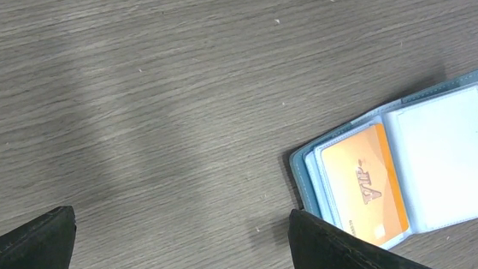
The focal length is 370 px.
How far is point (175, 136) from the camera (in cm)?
22.7
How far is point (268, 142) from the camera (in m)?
0.25
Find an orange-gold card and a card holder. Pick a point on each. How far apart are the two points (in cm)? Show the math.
Orange-gold card: pixel (357, 159), depth ≈ 25.5 cm
Card holder: pixel (439, 123), depth ≈ 25.3 cm
Gap in the image plane ≈ 6.3 cm
Depth gap = 25.5 - 25.3 = 0.2 cm
Straight-line distance = √(gap in the image plane² + depth gap²) = √(6.3² + 0.2²) = 6.3 cm
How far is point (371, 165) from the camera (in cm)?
25.9
